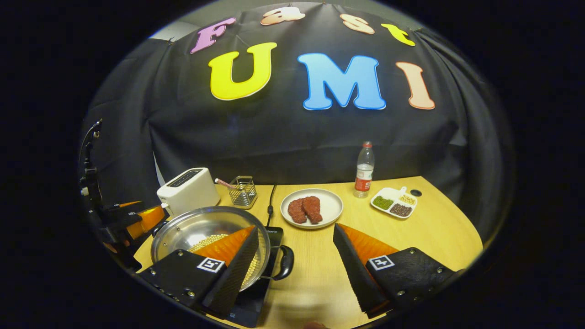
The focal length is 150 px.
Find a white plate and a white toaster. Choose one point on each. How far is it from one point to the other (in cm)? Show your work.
White plate: pixel (332, 204), depth ≈ 47.6 cm
White toaster: pixel (188, 193), depth ≈ 33.7 cm
Difference in the image plane ≈ 44.1 cm
Depth difference = 47.6 - 33.7 = 13.9 cm
Straight-line distance = √(difference in the image plane² + depth difference²) = √(44.1² + 13.9²) = 46.2 cm
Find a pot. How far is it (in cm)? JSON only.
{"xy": [179, 233], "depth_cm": 23.1}
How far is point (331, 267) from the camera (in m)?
0.247
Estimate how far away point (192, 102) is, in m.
0.508
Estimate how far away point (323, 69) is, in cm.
45.2
